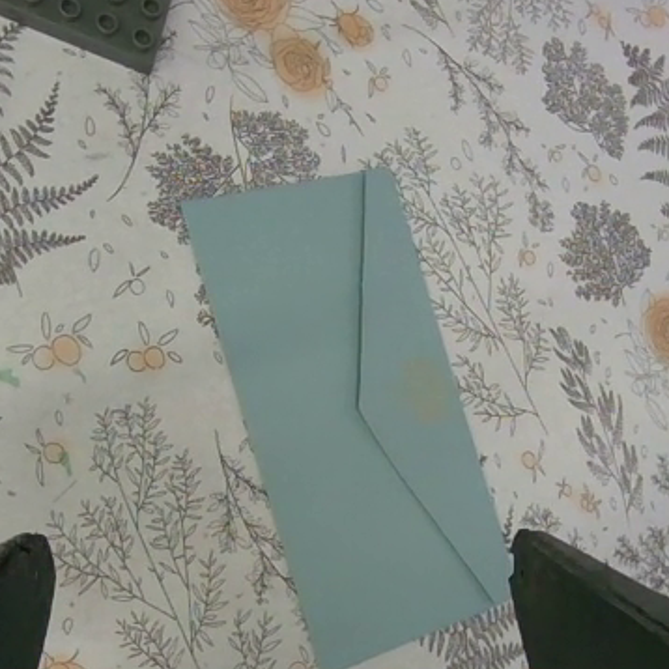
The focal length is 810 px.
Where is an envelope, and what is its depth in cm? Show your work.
Pixel: (384, 512)
Edges: (285, 185), (420, 636)
Apparent size = √((420 - 285)² + (636 - 185)²) = 471 px
Physical size ≈ 22.0 cm
Depth = focal length × physical size / apparent size = 810 × 22.0 / 471 = 37.8 cm
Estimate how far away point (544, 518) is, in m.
0.410
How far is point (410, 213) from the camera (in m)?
0.402
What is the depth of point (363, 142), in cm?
39.7
